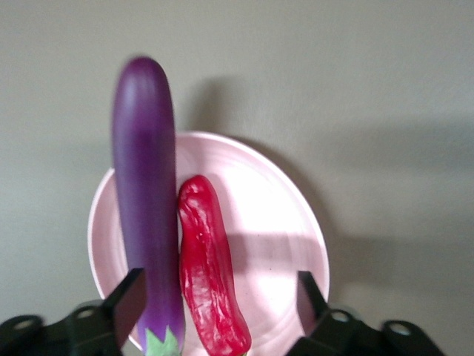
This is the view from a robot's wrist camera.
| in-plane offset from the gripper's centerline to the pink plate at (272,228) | 1.4 inches right, 0.9 inches up |
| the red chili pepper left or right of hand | left |
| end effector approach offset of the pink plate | 1.9 inches |
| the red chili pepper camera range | 7.9 inches |
